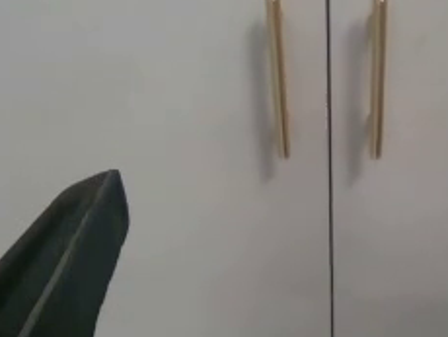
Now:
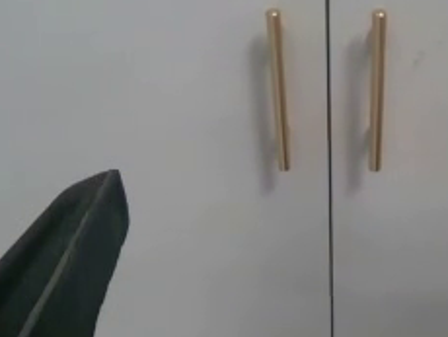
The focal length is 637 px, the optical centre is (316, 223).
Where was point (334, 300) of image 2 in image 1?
[334, 293]
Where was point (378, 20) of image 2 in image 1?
[379, 4]
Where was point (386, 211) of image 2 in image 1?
[387, 201]
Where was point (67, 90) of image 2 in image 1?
[63, 77]
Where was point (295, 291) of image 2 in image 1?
[294, 283]
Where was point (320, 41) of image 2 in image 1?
[320, 27]
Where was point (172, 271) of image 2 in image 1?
[170, 263]
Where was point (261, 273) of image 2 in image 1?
[261, 265]
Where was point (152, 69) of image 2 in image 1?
[150, 55]
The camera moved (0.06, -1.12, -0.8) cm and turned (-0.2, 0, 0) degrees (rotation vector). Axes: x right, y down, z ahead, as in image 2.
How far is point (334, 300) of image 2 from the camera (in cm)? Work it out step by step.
In image 1: (334, 293)
Lens distortion: small
Corrected for the turn = (334, 293) rotated by (0.2, 0, 0) degrees = (334, 291)
Disparity in y = 291 - 300 = -9 px, too small to triangulate
Depth by eye ≈ 72.5 cm
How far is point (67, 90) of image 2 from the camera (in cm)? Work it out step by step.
In image 1: (63, 77)
Lens distortion: small
Corrected for the turn = (63, 77) rotated by (0.2, 0, 0) degrees = (63, 75)
Disparity in y = 75 - 90 = -15 px
Pixels from centre = 75 - 223 = -148 px
Depth = (focal length · move down - pixels from centre · move ahead) / disparity = (637 · (-1.12) - (-148) · (-0.8)) / (-15) = (-713.44 - 118.4) / (-15) = -831.84 / (-15) = 55.5 cm
